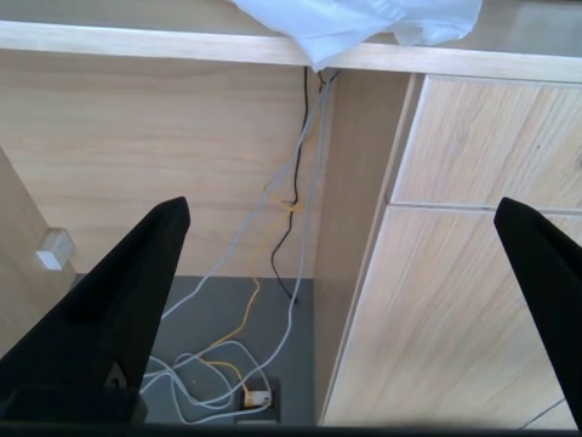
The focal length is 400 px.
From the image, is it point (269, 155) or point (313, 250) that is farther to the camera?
point (313, 250)

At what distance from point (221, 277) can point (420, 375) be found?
0.782 meters

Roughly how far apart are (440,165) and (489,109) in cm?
5.7

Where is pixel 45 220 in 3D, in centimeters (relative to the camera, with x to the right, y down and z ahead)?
(-64.5, 0.6, 113.9)

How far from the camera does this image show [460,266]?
42.7 centimetres

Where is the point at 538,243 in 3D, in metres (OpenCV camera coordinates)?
(0.066, 0.007, 0.104)

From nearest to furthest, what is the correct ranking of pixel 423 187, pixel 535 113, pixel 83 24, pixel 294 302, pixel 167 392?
pixel 83 24
pixel 535 113
pixel 423 187
pixel 167 392
pixel 294 302

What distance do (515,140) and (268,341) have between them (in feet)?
3.196

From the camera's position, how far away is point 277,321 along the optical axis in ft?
3.932

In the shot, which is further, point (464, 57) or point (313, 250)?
point (313, 250)

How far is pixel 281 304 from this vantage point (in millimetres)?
1233

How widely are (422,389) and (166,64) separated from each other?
764mm

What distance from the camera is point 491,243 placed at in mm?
399

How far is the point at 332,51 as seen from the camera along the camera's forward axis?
0.736ft

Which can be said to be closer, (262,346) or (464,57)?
(464,57)

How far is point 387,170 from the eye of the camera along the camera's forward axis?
0.338 metres

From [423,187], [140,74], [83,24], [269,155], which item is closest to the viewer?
[83,24]

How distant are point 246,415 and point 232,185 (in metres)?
0.582

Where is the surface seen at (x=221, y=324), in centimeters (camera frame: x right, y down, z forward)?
(-19.4, 30.7, 119.5)

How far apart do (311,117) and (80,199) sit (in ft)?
2.095

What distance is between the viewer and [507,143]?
309mm

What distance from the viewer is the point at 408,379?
660 mm

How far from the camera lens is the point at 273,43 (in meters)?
0.252
